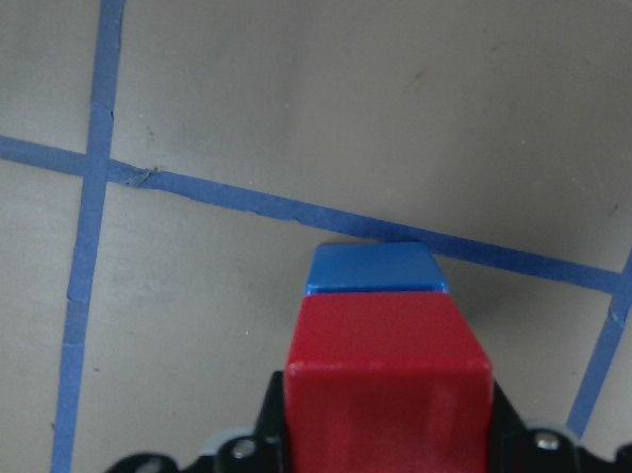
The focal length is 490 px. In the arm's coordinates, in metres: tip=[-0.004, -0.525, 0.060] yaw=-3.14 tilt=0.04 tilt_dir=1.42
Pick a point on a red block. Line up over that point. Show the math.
Red block: at (387, 371)
Where the gripper would land: (379, 395)
Error right in the picture ~ 0.000 m
Error up in the picture ~ 0.024 m
Picture right, in the arm's axes = (cos(yaw), sin(yaw)) = (cos(-3.14), sin(-3.14)) = (-1.000, -0.002)
Picture up, in the arm's axes = (-sin(yaw), cos(yaw)) = (0.002, -1.000)
Move = error right * picture right + error up * picture up = 0.000 * (-1.000, -0.002) + 0.024 * (0.002, -1.000) = (0.000, -0.024) m
Target = tip + move = (-0.004, -0.525) + (0.000, -0.024) = (-0.004, -0.549) m
Length of the move = sqrt(0.000**2 + (-0.024)**2) = 0.024 m
Lined up to begin with (within 0.02 m)? 0.024 >= 0.02, so no
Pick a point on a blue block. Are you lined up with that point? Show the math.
Blue block: at (375, 269)
Where the gripper would land: (379, 395)
Error right in the picture ~ 0.000 m
Error up in the picture ~ 0.036 m
Picture right, in the arm's axes = (cos(yaw), sin(yaw)) = (cos(-3.14), sin(-3.14)) = (-1.000, -0.002)
Picture up, in the arm's axes = (-sin(yaw), cos(yaw)) = (0.002, -1.000)
Move = error right * picture right + error up * picture up = 0.000 * (-1.000, -0.002) + 0.036 * (0.002, -1.000) = (0.000, -0.036) m
Target = tip + move = (-0.004, -0.525) + (0.000, -0.036) = (-0.004, -0.561) m
Length of the move = sqrt(0.000**2 + (-0.036)**2) = 0.036 m
Lined up (within 0.02 m)? 0.036 >= 0.02, so no
